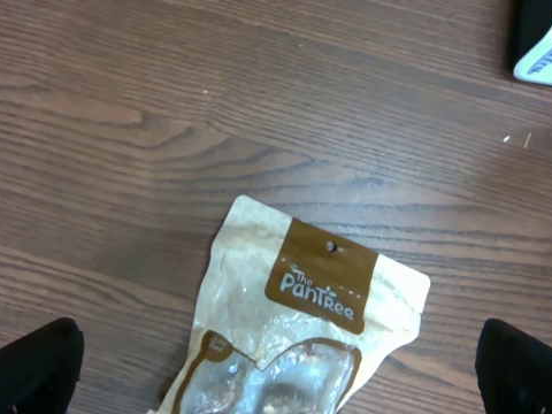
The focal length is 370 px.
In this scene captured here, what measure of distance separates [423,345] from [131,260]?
0.741ft

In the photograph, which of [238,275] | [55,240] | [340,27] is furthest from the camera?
[340,27]

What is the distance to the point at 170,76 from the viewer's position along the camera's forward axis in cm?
28.7

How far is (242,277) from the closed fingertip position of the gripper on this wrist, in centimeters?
15.9

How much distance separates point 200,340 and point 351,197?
0.499ft

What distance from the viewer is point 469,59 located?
0.297m

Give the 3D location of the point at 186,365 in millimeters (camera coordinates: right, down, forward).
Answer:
(-63, 111, 261)

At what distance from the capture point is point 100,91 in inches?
11.20

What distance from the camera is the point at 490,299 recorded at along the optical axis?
28.1cm

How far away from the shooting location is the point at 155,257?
276 mm

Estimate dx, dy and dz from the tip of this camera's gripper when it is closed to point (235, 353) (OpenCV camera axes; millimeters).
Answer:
(-27, 67, 161)

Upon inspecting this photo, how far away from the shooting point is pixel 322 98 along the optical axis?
0.951 feet

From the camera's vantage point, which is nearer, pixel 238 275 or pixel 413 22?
pixel 238 275

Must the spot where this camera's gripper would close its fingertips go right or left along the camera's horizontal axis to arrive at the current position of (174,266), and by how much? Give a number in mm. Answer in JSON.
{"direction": "left", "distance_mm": 74}

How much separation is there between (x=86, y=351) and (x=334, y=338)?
0.586 feet

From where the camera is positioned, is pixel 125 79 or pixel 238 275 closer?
pixel 238 275

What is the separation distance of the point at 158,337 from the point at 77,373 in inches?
7.49

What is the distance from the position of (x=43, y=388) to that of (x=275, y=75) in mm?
259

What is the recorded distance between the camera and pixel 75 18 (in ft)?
0.946

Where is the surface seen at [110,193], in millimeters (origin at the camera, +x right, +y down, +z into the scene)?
(-124, -10, 278)

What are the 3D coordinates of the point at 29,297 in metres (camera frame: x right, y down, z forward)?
(-0.181, 0.066, 0.271)

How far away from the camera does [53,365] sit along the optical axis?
81 millimetres

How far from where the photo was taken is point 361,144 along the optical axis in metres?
0.288

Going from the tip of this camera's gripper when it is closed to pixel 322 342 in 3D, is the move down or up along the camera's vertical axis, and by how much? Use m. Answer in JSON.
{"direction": "down", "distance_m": 0.056}

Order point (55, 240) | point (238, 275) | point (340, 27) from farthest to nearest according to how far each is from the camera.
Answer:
point (340, 27) → point (55, 240) → point (238, 275)

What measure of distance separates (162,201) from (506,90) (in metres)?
0.283

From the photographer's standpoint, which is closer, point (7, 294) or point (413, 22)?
point (7, 294)
